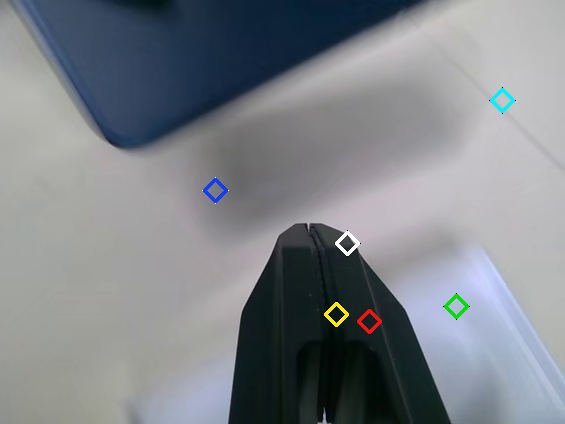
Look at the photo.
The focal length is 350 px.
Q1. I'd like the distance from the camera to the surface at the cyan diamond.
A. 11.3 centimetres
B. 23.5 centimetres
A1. B. 23.5 centimetres

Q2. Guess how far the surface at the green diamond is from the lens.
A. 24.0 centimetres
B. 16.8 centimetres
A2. B. 16.8 centimetres

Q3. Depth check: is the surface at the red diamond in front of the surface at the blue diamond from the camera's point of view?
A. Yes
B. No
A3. A. Yes

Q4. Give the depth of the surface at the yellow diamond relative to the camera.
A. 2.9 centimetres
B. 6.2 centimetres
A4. B. 6.2 centimetres

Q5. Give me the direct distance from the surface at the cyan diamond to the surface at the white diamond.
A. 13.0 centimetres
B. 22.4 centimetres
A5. B. 22.4 centimetres

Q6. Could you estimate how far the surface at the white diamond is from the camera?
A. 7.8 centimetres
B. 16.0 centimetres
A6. A. 7.8 centimetres

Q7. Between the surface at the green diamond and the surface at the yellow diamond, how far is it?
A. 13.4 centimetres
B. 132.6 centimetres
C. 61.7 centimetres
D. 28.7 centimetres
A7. A. 13.4 centimetres

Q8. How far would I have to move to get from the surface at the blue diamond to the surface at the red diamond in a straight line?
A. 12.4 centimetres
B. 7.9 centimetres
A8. A. 12.4 centimetres

